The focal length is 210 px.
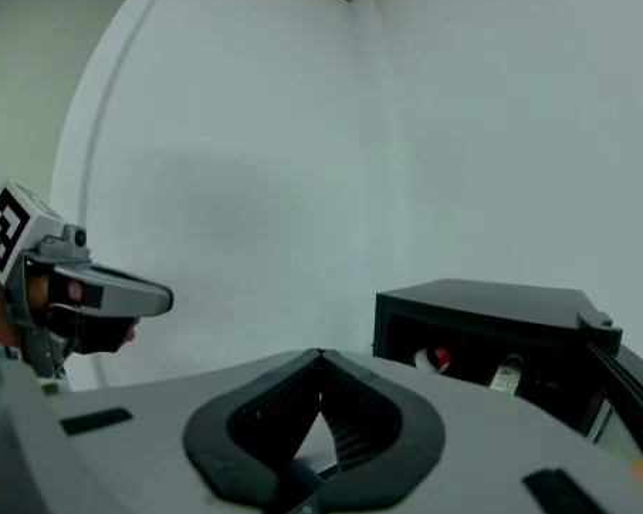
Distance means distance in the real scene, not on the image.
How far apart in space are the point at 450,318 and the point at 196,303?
0.602m

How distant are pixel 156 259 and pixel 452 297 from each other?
697 mm

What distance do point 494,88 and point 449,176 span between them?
1.057ft

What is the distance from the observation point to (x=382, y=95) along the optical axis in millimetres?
741

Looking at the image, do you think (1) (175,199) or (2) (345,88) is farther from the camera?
(2) (345,88)

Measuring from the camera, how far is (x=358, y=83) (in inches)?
32.88

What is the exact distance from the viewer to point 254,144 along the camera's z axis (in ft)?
2.009

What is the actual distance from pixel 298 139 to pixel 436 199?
0.515m

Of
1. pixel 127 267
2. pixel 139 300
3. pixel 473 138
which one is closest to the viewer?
pixel 139 300

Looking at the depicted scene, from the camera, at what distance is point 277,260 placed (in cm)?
67.1

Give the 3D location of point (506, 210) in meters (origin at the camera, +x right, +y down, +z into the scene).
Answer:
(0.505, -0.123, 0.469)

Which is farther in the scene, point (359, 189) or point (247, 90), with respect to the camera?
point (359, 189)

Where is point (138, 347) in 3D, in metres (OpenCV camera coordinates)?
(-0.493, 0.246, 0.454)

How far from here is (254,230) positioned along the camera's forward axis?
627mm

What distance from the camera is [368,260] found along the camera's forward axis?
0.834m

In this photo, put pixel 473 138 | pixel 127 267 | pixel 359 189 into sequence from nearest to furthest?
pixel 127 267 < pixel 473 138 < pixel 359 189

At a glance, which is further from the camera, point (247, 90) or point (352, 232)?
point (352, 232)

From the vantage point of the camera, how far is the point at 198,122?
20.26 inches

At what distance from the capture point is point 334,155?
0.775m

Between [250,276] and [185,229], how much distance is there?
0.750 ft

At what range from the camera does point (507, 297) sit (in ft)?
1.120

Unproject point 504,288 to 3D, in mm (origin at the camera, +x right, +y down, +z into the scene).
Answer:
(440, 81, 420)

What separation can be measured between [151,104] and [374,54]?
0.948m
